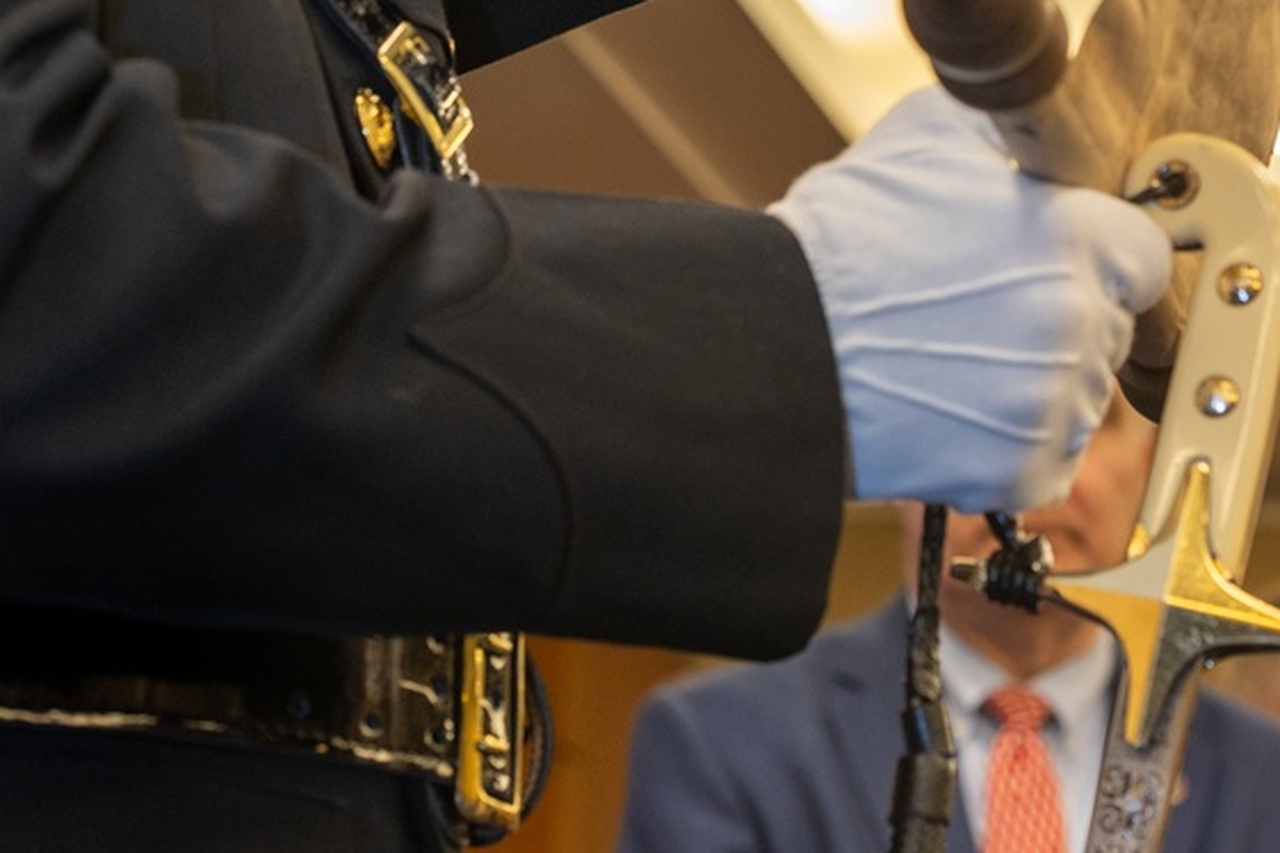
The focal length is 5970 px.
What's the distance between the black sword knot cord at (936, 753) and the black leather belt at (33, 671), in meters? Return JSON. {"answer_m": 0.263}
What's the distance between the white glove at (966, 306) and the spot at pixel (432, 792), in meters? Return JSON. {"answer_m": 0.264}
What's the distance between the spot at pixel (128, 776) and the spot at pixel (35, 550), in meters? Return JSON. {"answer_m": 0.155}
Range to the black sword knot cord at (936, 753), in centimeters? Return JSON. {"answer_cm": 172.2}
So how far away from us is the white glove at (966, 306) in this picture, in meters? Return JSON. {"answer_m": 1.607}
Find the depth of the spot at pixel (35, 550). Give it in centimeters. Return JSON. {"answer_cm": 153.0}
